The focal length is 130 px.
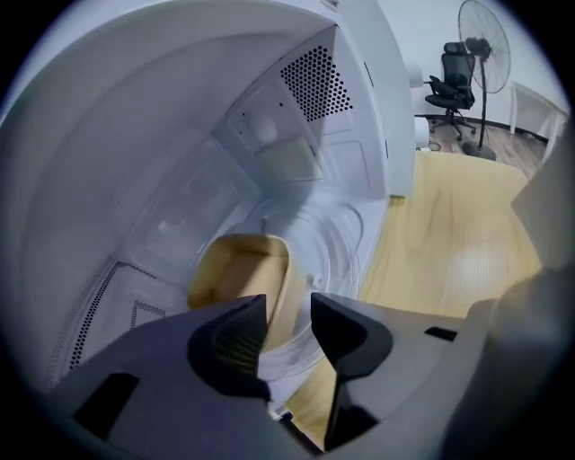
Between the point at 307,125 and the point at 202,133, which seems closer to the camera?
the point at 307,125

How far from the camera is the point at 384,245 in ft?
0.53

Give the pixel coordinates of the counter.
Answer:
(466, 261)

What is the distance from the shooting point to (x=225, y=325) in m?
0.06

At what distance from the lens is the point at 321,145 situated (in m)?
0.14

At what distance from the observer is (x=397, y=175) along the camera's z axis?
0.15 metres

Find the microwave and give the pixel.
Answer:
(179, 145)

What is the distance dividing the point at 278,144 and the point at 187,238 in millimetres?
249

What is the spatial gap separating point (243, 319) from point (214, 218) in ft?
0.82

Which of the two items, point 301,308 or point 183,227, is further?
point 183,227

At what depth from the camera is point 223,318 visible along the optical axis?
0.201ft

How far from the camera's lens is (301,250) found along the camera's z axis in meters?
0.18

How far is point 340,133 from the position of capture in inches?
4.45

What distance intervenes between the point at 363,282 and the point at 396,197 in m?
0.15

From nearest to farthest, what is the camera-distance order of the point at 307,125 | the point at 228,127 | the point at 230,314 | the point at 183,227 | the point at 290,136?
1. the point at 230,314
2. the point at 307,125
3. the point at 290,136
4. the point at 228,127
5. the point at 183,227

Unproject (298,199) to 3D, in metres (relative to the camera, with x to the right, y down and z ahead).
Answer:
(0.018, -0.052, 0.232)

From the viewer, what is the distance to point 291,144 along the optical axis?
155 mm

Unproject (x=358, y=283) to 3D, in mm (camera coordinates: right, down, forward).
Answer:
(75, 58, 131)

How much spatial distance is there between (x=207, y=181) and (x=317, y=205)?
22.1 cm
